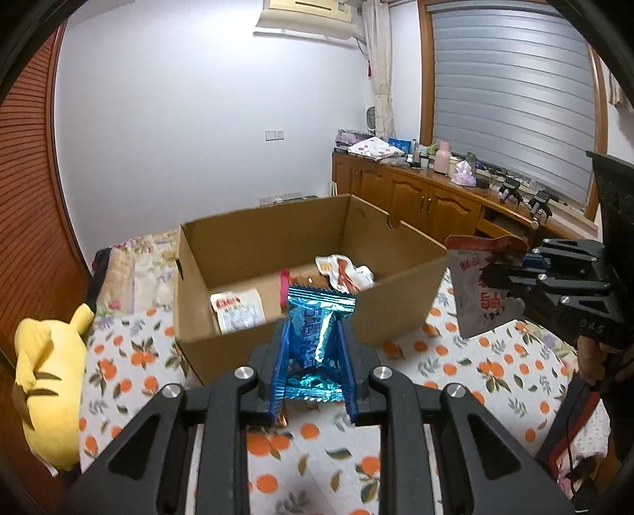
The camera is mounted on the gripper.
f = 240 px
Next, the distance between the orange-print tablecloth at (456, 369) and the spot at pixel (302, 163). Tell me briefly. Roughly 2.20m in a straight line.
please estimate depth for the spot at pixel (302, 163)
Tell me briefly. Around 2.15m.
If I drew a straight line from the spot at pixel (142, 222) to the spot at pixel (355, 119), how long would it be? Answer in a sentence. They're about 2.23m apart.
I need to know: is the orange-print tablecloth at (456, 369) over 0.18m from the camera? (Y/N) Y.
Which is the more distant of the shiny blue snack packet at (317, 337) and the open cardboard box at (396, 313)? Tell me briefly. The open cardboard box, by depth.
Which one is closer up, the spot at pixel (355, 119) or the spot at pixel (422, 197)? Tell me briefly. The spot at pixel (422, 197), it seems.
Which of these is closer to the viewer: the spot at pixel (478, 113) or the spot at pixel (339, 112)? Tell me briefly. Should be the spot at pixel (478, 113).
